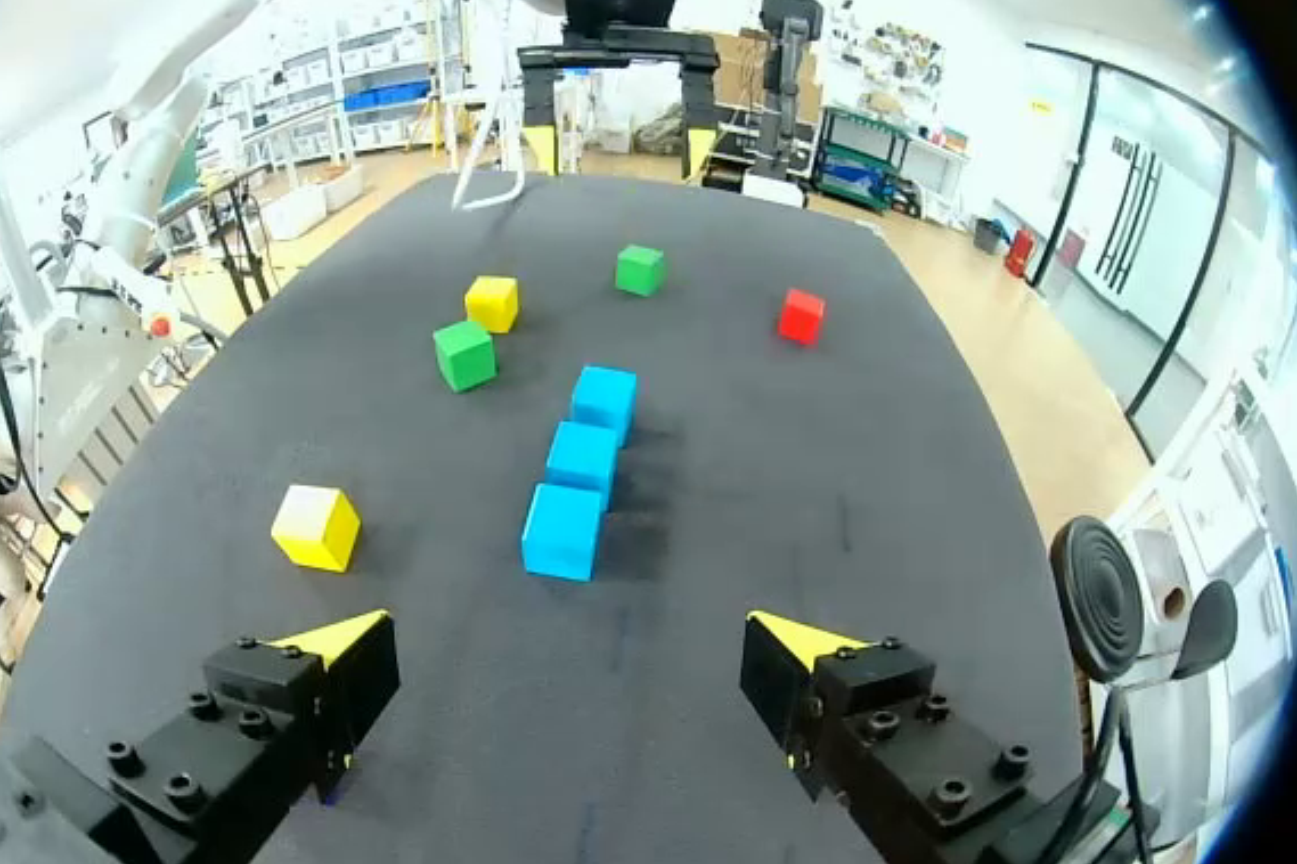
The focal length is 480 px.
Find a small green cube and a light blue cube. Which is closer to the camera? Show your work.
Small green cube: pixel (463, 343), depth: about 28.2 cm
Light blue cube: pixel (564, 518), depth: about 20.1 cm
Comparison: 20.1 < 28.2
Closer to the camera: light blue cube
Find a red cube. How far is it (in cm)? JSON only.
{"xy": [803, 313], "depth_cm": 33.0}
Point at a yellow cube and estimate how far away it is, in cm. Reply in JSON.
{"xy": [315, 525], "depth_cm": 19.1}
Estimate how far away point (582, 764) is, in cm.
15.8
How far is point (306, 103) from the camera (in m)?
3.22
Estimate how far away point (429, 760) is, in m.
0.15
